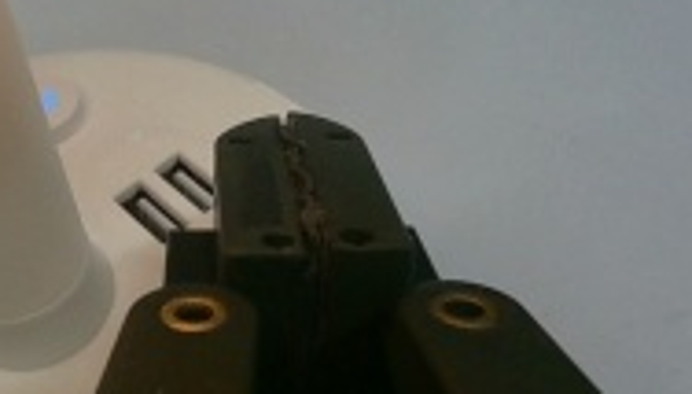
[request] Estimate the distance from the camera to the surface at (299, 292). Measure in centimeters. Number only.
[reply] 7.7
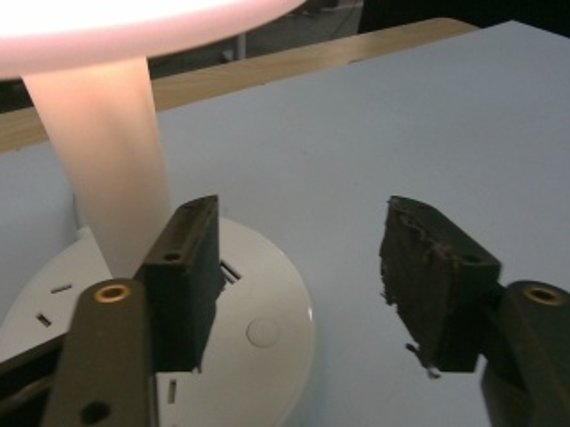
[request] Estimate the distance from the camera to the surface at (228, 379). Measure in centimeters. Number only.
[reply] 12.8
